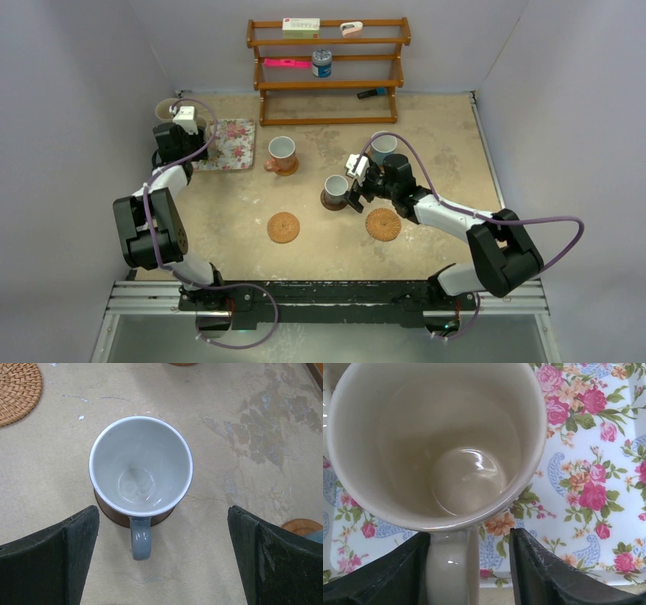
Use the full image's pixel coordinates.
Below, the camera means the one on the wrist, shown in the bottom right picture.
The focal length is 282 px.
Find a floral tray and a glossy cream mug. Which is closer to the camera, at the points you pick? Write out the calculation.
Floral tray: at (611, 459), depth ≈ 25.1 cm
Glossy cream mug: at (435, 426), depth ≈ 15.6 cm
Depths: 15.6 < 25.1
Closer: glossy cream mug
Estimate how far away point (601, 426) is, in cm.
25.8
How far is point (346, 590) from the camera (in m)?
0.070
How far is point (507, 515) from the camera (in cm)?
24.4
